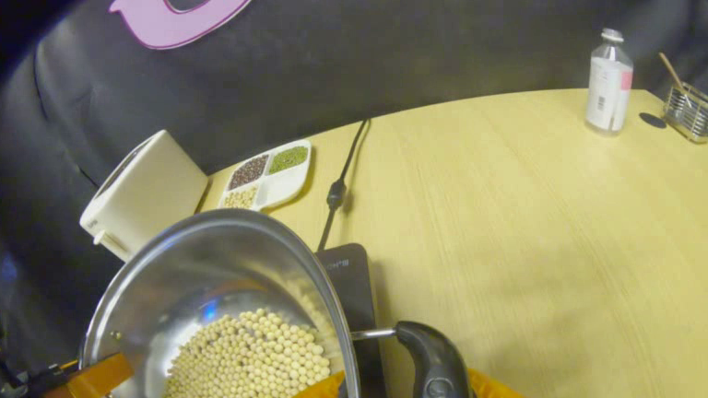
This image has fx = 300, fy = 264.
The camera sees the spot at column 268, row 87 at a depth of 451 millimetres.
The distance of the spot at column 385, row 315 from the cooktop at column 354, row 280 is about 57 millimetres.
The scene depth at the pot at column 197, row 271 is 216 millimetres.
Between the bottle at column 607, row 82 and the wooden table at column 594, row 262, the nearer to the camera turns out to be the wooden table.
Along the camera's viewing axis, the spot at column 472, row 251 is 260 millimetres out.
From where the picture was taken, the spot at column 385, row 315 is about 240 millimetres away.
Of the cooktop at column 354, row 280 and the spot at column 420, row 102, the lower depth value goes to the cooktop at column 354, row 280.
The estimated distance from the bottle at column 607, row 82 to the wooden table at column 594, row 262 is 279 millimetres.
